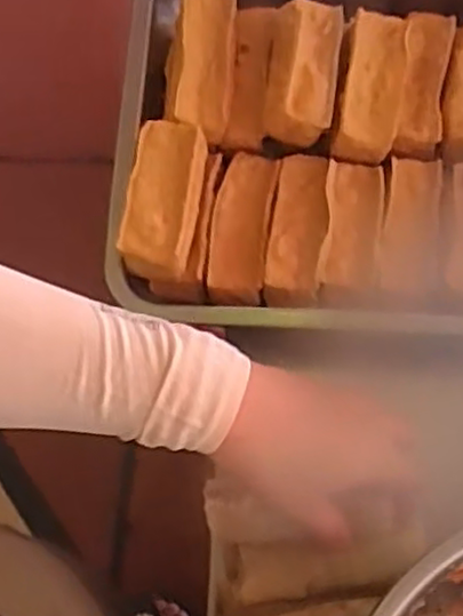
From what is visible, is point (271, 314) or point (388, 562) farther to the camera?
point (271, 314)

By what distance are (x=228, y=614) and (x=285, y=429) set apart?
141mm

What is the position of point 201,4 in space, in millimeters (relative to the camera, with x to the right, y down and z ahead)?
(-20, -209, 560)

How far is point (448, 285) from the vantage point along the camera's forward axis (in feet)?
1.72

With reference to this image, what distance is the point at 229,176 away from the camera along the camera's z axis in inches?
21.83

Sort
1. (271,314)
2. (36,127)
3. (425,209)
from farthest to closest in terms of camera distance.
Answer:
(36,127) > (425,209) > (271,314)

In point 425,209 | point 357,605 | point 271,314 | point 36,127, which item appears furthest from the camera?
point 36,127

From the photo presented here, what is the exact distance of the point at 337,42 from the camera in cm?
56.4

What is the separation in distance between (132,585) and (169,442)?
891mm

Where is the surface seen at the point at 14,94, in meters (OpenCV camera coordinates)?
(-0.440, -0.432, 1.661)

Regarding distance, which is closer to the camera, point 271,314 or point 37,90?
point 271,314

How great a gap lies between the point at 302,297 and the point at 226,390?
0.17 metres

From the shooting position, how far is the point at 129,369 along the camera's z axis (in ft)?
1.16

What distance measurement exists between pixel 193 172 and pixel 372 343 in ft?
0.56

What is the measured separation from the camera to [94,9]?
1.61m

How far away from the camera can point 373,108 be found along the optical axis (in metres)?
0.56

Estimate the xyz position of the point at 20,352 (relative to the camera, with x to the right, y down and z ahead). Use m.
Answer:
(-0.093, 0.020, 0.353)

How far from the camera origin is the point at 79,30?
1.62m

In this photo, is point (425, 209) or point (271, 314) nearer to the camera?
point (271, 314)

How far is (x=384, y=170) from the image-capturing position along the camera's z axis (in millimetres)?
550

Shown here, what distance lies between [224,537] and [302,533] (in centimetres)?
4.6

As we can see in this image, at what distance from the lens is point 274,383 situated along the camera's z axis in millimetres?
397

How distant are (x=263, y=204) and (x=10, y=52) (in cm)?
128.7
